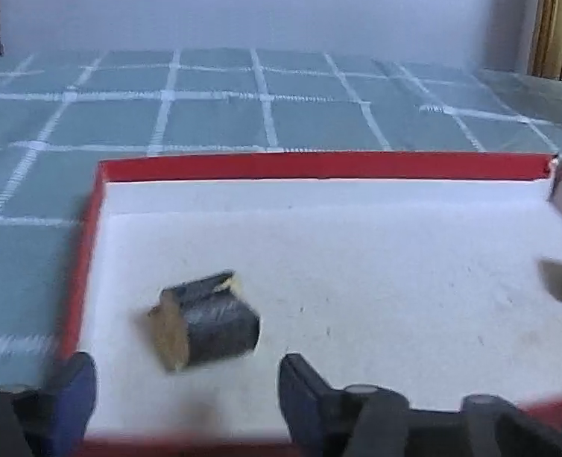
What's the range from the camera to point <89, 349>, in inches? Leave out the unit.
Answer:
8.7
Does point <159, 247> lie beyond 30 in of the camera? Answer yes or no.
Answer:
no
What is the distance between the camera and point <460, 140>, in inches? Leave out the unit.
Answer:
18.0
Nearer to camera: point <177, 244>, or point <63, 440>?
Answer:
point <63, 440>
